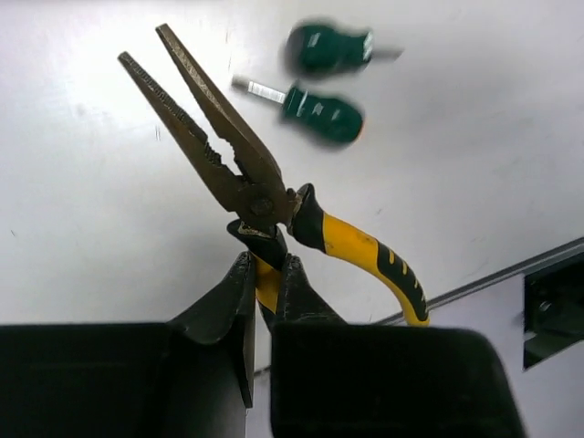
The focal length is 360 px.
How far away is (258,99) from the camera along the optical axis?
10.36 inches

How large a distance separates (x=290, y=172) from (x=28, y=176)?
17.7 centimetres

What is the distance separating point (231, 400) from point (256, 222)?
71 millimetres

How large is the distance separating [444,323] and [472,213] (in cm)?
11.3

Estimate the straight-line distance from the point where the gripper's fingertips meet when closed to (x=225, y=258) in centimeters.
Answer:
13.3

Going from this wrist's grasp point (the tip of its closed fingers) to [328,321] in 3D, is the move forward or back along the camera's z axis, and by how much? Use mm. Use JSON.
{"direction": "back", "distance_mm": 70}

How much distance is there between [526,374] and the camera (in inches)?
16.21

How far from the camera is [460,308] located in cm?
35.8

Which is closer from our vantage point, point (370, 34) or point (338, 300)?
point (370, 34)

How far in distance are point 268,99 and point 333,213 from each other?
0.105 metres

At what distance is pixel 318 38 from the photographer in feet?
0.784

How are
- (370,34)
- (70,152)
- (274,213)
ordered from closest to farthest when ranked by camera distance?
(274,213) < (70,152) < (370,34)

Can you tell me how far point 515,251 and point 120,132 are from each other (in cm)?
38.7

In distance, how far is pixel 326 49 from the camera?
0.797 feet

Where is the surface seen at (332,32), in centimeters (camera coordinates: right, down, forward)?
(3.2, -13.0, 24.3)

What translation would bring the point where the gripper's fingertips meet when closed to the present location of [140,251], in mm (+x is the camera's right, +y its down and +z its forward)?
(-98, 4, 105)

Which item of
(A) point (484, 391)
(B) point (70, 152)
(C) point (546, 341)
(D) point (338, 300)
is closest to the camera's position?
(A) point (484, 391)

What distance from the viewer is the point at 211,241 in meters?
0.270

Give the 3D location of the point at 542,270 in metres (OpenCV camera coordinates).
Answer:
(0.279, 0.052, 0.384)

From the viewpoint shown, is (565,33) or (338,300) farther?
(565,33)

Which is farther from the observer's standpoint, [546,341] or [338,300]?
[546,341]

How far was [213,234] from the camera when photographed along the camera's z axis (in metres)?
0.269

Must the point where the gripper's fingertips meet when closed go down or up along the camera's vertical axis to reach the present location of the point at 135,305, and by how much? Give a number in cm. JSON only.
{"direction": "down", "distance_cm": 4.4}

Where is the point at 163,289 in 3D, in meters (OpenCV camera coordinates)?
(-0.090, 0.050, 0.265)

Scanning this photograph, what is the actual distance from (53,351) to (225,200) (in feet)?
0.309

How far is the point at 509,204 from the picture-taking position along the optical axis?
0.359m

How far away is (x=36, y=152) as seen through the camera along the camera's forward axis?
22.5 centimetres
